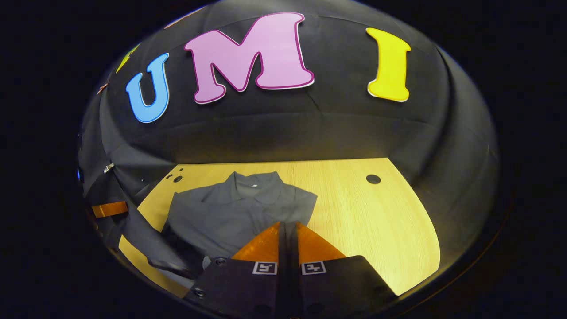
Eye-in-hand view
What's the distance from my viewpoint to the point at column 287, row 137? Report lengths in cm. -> 47.1 centimetres
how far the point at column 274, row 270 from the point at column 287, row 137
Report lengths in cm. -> 44.5 centimetres
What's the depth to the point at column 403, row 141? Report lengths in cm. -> 44.3 centimetres
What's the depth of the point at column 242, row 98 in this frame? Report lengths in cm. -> 35.5 centimetres
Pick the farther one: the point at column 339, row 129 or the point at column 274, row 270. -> the point at column 339, row 129
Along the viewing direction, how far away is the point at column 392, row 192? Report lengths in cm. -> 35.8 centimetres
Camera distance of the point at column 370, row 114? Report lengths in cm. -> 37.8 centimetres
